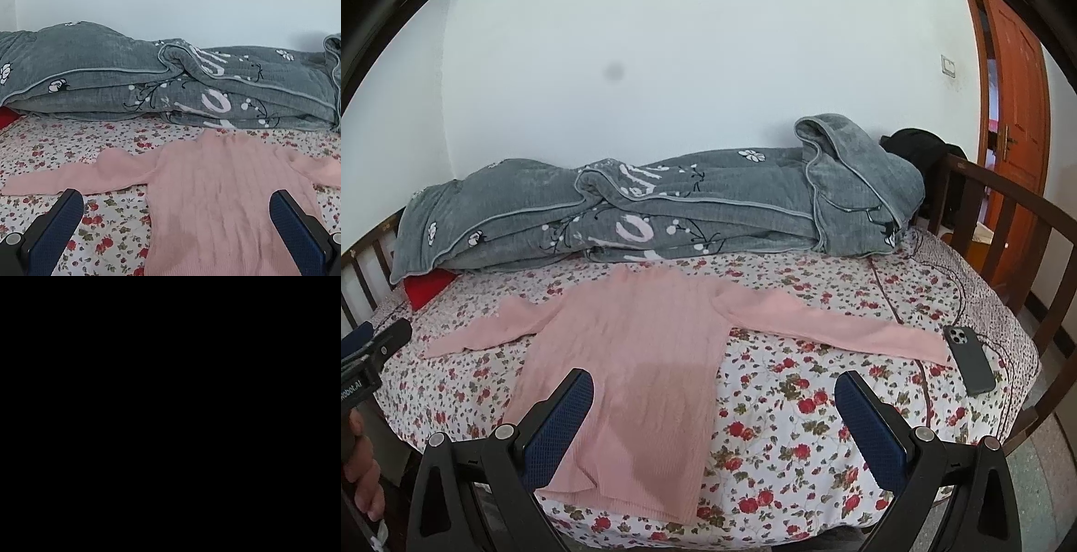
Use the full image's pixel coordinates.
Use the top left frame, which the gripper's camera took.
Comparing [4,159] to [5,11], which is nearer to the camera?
[4,159]

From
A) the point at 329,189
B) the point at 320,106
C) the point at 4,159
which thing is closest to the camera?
the point at 329,189

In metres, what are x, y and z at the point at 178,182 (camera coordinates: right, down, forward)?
(0.016, 0.096, 0.479)

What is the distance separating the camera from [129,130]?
0.70 meters

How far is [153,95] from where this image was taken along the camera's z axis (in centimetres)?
68.1

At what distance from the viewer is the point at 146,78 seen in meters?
0.69

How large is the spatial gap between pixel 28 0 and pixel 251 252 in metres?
1.40

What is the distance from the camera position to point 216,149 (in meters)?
0.59

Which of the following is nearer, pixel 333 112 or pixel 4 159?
pixel 4 159

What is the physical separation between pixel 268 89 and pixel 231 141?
214mm

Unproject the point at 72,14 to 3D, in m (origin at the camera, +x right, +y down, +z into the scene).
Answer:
(-0.486, -0.594, 0.893)

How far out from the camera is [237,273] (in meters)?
0.29

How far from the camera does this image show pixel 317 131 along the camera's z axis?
2.165 ft

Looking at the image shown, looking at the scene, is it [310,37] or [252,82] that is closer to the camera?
[252,82]

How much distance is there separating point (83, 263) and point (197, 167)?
0.33 m

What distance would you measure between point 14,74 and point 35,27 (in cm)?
51.6

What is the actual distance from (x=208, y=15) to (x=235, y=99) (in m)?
0.45

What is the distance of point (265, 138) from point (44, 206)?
62.4 centimetres

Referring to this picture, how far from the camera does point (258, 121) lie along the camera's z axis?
2.240ft

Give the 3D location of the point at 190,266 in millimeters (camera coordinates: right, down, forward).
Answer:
(30, 204, 313)

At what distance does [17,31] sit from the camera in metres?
0.73

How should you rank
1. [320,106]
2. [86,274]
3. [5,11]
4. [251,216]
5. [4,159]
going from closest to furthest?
[86,274], [251,216], [4,159], [320,106], [5,11]

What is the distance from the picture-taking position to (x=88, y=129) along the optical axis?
2.272 feet
